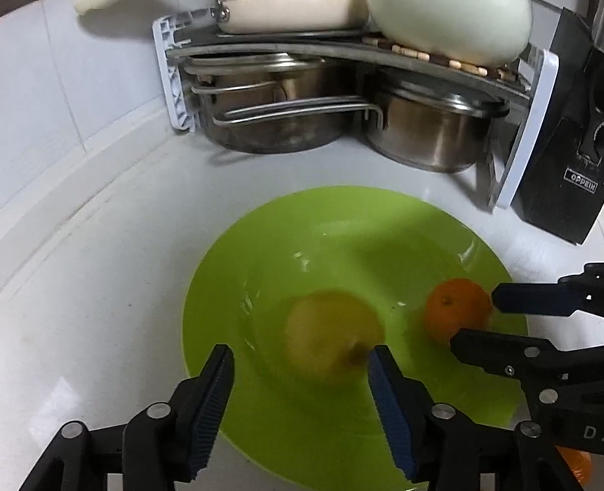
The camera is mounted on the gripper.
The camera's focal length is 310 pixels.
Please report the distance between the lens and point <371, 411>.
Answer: 5.7 in
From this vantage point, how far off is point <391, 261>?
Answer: 8.6 in
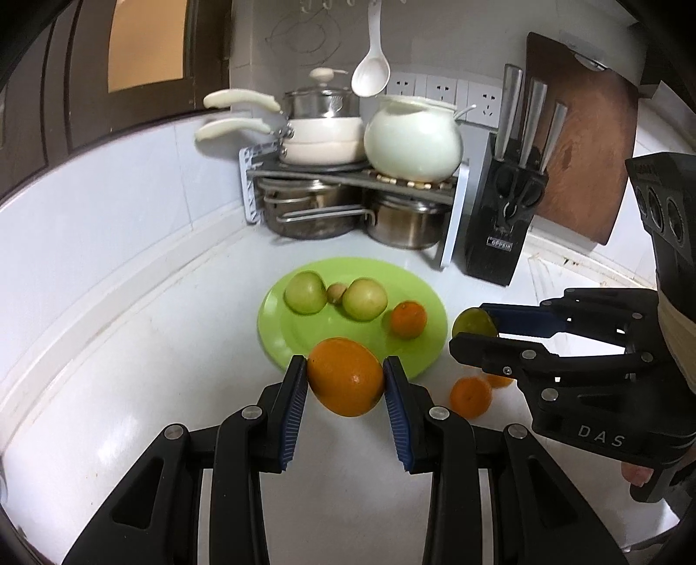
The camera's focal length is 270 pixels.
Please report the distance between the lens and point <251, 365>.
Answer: 10.5 in
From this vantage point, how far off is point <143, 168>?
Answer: 11.2 in
